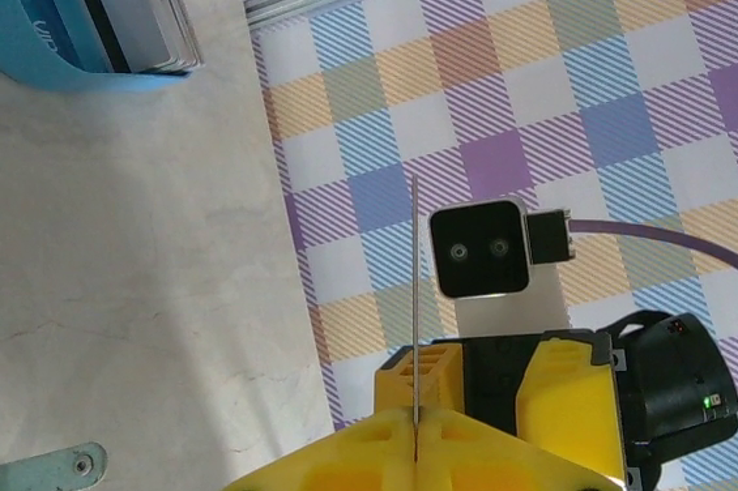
<question>gripper needs to avoid the blue tray at (28, 60) — move left or right?</question>
<answer>Right.</answer>
<question>In the direction the gripper is pointing, would moving 17 cm take the fingertips beyond the blue tray at (28, 60)? (yes/no)</question>
<answer>No.</answer>
